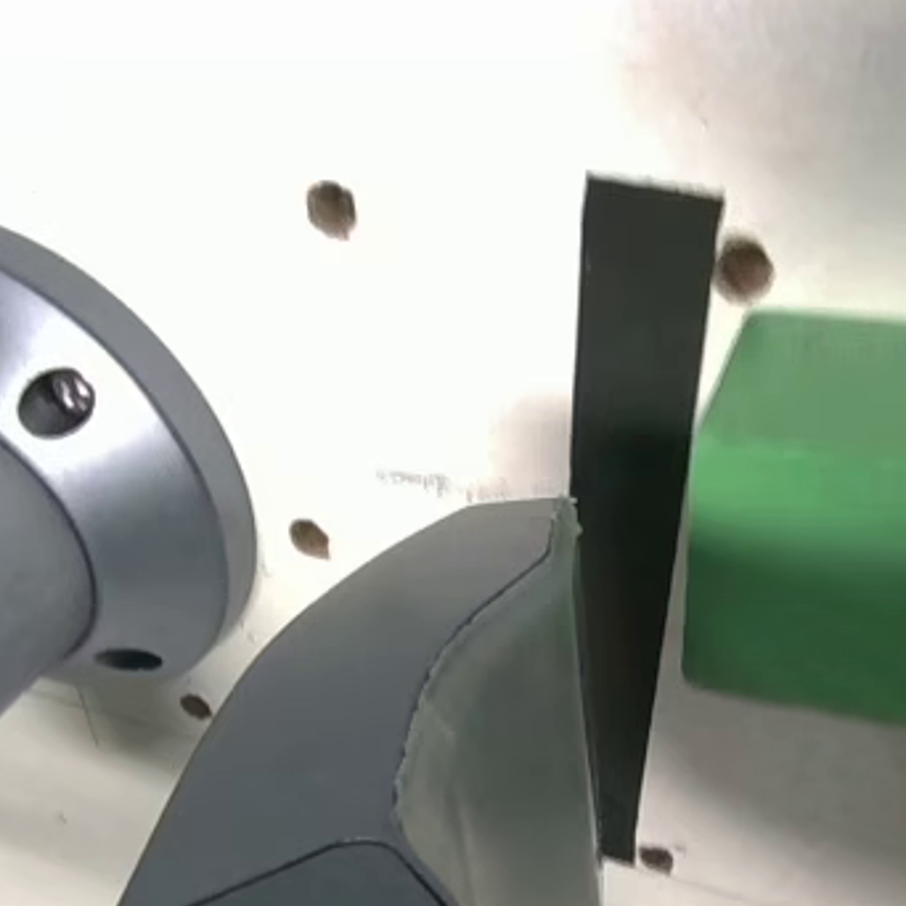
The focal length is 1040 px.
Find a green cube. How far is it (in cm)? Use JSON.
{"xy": [870, 512], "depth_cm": 11.6}
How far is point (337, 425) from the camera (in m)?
0.19
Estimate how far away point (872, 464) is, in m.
0.12
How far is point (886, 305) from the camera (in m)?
0.14
